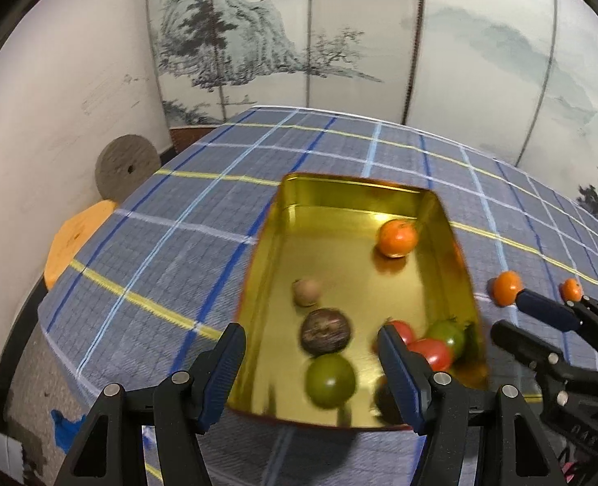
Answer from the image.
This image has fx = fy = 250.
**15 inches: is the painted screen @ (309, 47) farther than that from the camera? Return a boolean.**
True

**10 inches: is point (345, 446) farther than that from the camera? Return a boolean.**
False

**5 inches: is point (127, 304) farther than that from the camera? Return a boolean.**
True

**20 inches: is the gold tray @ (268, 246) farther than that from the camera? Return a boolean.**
False

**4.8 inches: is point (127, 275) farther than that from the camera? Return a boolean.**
True

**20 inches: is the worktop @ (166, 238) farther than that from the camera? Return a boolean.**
False

